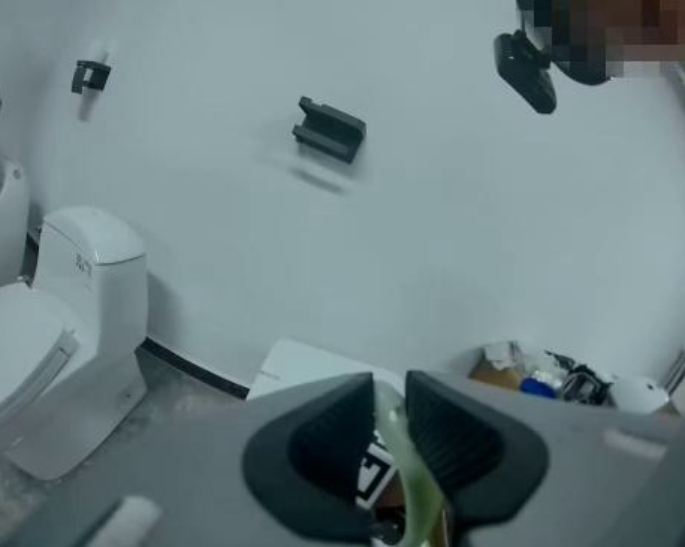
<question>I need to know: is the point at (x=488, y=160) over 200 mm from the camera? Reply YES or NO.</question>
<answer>YES</answer>
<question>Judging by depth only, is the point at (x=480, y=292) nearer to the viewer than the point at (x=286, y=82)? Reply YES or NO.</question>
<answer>NO</answer>
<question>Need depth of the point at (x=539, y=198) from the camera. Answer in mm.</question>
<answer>520 mm</answer>
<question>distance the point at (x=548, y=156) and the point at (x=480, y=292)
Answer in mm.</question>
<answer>508 mm</answer>
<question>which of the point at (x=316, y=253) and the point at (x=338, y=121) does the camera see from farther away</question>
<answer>the point at (x=316, y=253)</answer>
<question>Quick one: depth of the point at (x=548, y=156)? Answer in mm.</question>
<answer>470 mm</answer>
